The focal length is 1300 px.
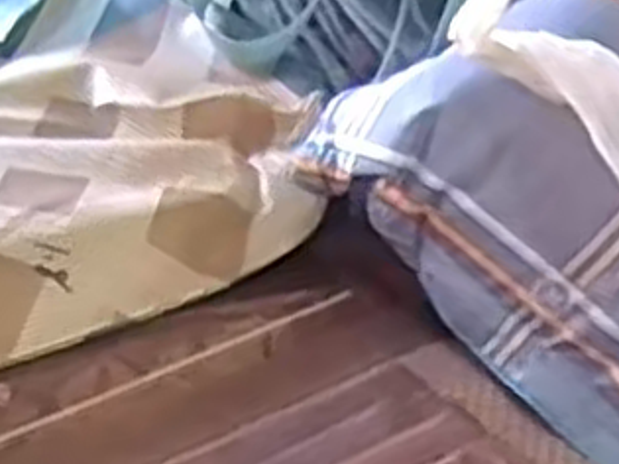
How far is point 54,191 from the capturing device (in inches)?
28.03

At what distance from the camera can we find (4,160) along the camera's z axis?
29.06 inches

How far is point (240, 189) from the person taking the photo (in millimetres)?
751

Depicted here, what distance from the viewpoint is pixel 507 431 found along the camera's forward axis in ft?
2.177

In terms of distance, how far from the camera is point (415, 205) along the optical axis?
27.70 inches

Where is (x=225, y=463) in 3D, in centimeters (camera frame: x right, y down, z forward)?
(-4.0, 10.7, 61.1)

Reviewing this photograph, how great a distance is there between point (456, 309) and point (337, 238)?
131 millimetres

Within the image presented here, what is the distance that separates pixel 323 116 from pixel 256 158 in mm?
48

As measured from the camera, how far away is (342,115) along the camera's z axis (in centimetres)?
74.0

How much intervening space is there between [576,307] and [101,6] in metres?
0.423

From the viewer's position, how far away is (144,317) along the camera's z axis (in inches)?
26.57

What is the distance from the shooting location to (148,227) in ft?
2.311

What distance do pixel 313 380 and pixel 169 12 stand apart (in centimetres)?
33.5

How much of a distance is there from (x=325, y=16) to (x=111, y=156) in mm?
181

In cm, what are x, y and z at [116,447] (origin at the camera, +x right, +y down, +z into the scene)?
(-9.1, 10.1, 61.2)

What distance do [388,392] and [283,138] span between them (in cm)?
18.6

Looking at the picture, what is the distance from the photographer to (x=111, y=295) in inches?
26.34

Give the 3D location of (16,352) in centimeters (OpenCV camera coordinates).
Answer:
(-14.3, 5.9, 63.1)
